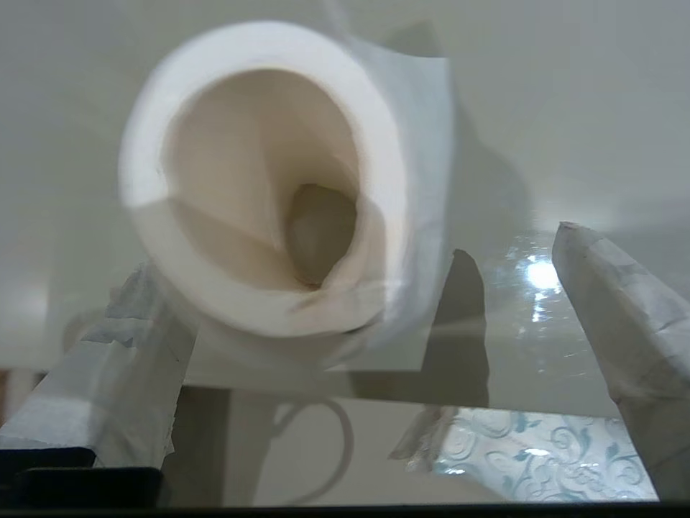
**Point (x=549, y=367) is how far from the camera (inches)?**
7.2 inches

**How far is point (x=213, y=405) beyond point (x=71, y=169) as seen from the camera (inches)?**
8.2 inches

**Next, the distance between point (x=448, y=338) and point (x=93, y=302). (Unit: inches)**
6.0 inches

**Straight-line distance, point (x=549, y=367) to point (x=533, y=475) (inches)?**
7.2 inches

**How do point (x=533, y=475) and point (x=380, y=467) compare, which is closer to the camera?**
point (x=533, y=475)

